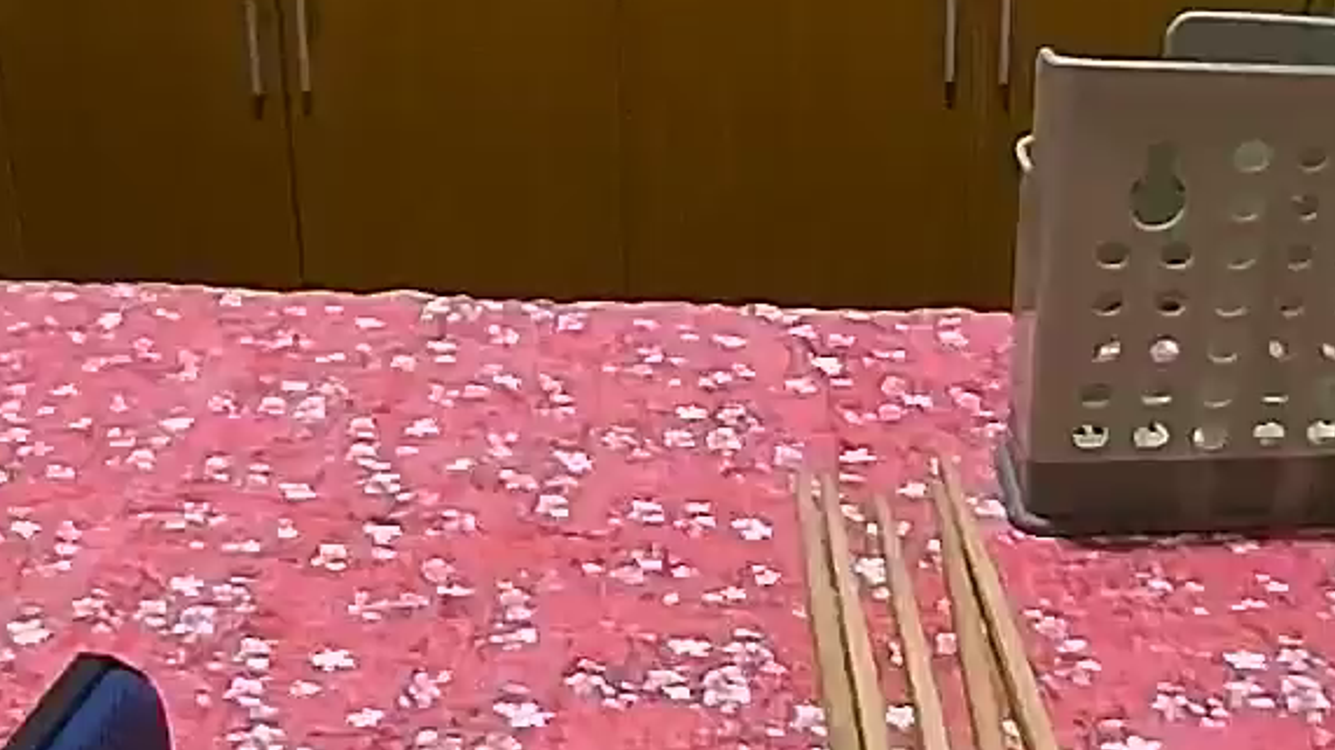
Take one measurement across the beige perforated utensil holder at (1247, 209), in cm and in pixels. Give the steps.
Physical size ≈ 15.7 cm
Edges: (1232, 531), (1268, 18)
Size in pixels = √((1268 - 1232)² + (531 - 18)²) = 514 px
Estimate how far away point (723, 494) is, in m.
0.44
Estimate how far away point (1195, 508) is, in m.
0.41
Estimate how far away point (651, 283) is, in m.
1.61
